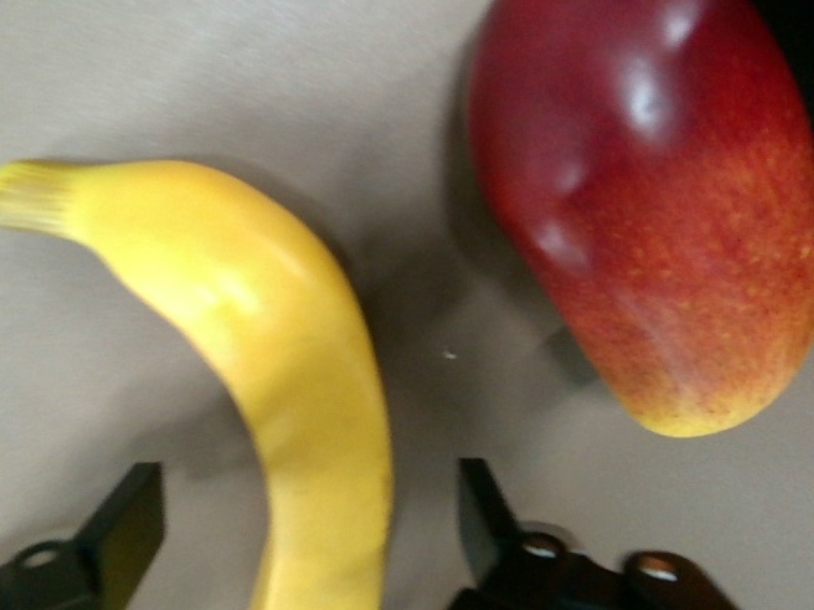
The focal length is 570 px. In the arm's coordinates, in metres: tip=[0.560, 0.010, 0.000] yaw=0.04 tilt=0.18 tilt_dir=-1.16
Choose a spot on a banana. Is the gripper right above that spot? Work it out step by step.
Banana: at (271, 347)
Going straight down, the gripper lands at: (312, 478)
Gap right in the picture ~ -0.008 m
Gap up in the picture ~ 0.050 m
Picture right, in the arm's axes = (cos(yaw), sin(yaw)) = (cos(0.04), sin(0.04)) = (0.999, 0.040)
Picture up, in the arm's axes = (-sin(yaw), cos(yaw)) = (-0.040, 0.999)
Move = gap right * picture right + gap up * picture up = -0.008 * (0.999, 0.040) + 0.050 * (-0.040, 0.999) = (-0.010, 0.050) m
New position = tip + move = (0.560, 0.010) + (-0.010, 0.050) = (0.550, 0.060) m
Distance to move = sqrt((-0.010)**2 + 0.050**2) = 0.051 m
Lined up (within 0.02 m)? 0.051 >= 0.02, so no
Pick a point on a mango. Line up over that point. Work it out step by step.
Mango: at (647, 184)
Going straight down, the gripper lands at: (312, 478)
Gap right in the picture ~ 0.065 m
Gap up in the picture ~ 0.087 m
Picture right, in the arm's axes = (cos(yaw), sin(yaw)) = (cos(0.04), sin(0.04)) = (0.999, 0.040)
Picture up, in the arm's axes = (-sin(yaw), cos(yaw)) = (-0.040, 0.999)
Move = gap right * picture right + gap up * picture up = 0.065 * (0.999, 0.040) + 0.087 * (-0.040, 0.999) = (0.061, 0.090) m
New position = tip + move = (0.560, 0.010) + (0.061, 0.090) = (0.621, 0.100) m
Distance to move = sqrt(0.061**2 + 0.090**2) = 0.109 m
Lined up before the move (within 0.02 m)? 0.109 >= 0.02, so no
